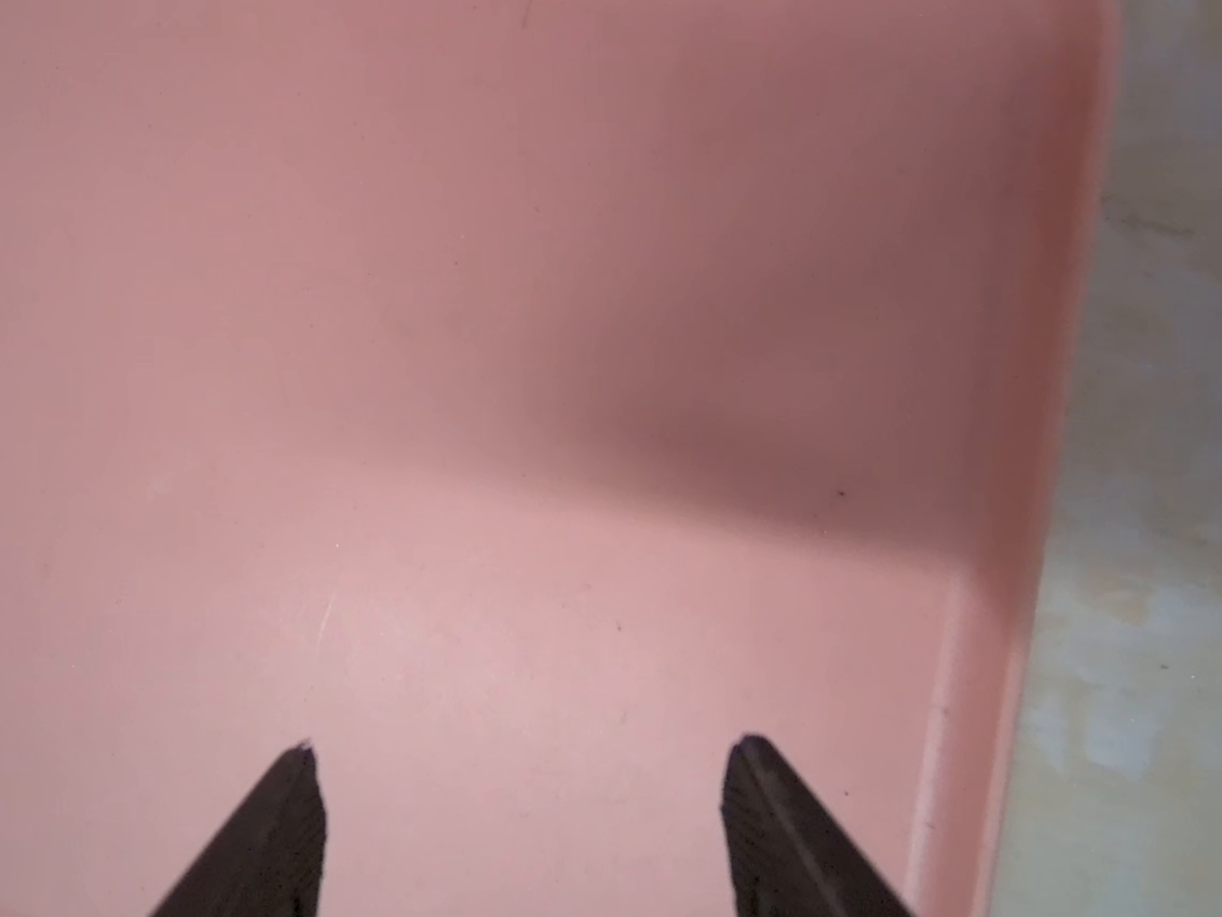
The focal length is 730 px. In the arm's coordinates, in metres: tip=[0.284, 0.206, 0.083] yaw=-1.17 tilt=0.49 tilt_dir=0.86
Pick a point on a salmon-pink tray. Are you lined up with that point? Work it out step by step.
Salmon-pink tray: pixel (353, 301)
Where the gripper would land: (586, 600)
Error right in the image ≈ -0.053 m
Error up in the image ≈ 0.063 m
Image right, in the arm's axes = (cos(yaw), sin(yaw)) = (cos(-1.17), sin(-1.17)) = (0.390, -0.921)
Image up, in the arm's axes = (-sin(yaw), cos(yaw)) = (0.921, 0.390)
Move = error right × image right + error up × image up = -0.053 × (0.390, -0.921) + 0.063 × (0.921, 0.390) = (0.037, 0.073) m
New position = tip + move = (0.284, 0.206) + (0.037, 0.073) = (0.321, 0.279) m
Distance to move = √(0.037² + 0.073²) = 0.082 m
Lined up (within 0.02 m)? 0.082 ≥ 0.02, so no
